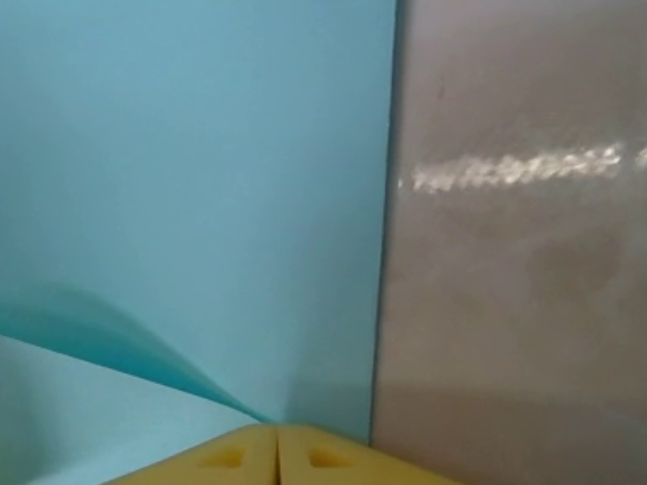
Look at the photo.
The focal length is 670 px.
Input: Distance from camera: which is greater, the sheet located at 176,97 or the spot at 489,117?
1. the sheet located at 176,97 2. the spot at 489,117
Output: 1
